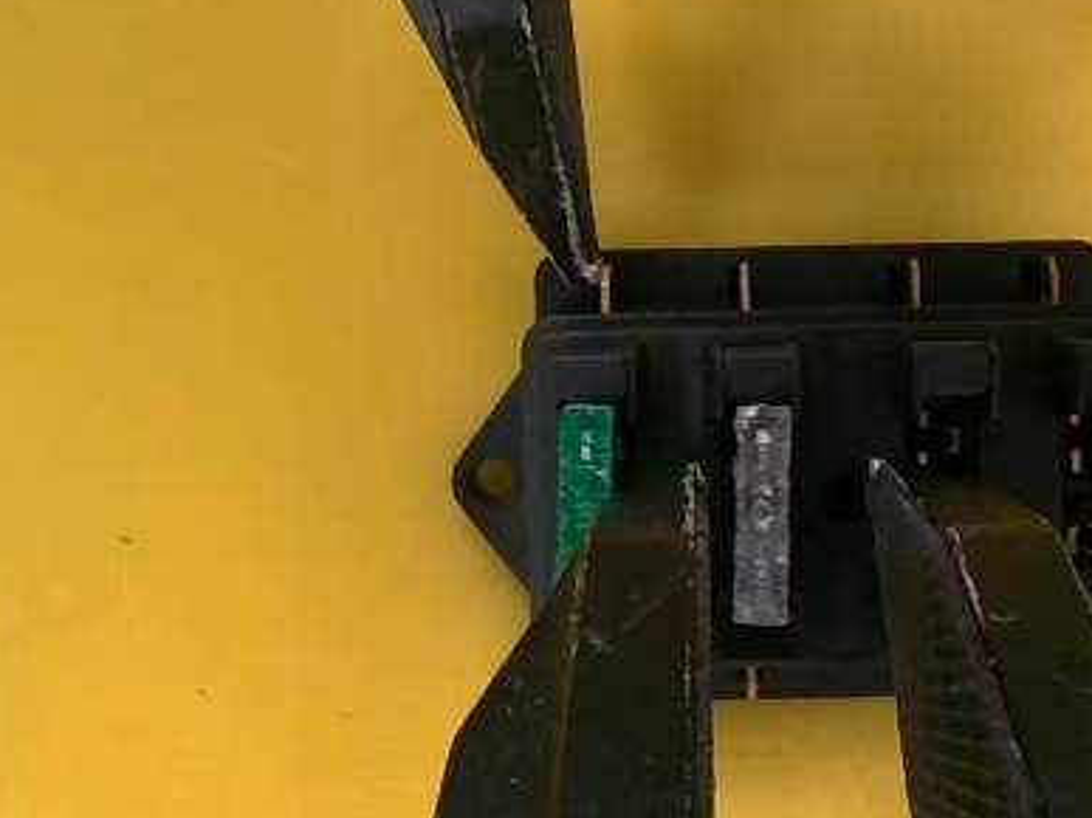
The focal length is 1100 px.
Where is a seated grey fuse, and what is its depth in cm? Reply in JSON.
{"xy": [760, 511], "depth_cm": 11.2}
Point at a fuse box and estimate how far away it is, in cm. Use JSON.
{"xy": [915, 317], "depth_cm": 11.9}
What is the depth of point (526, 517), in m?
0.118
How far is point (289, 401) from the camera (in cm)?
12.6
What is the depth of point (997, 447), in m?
0.116
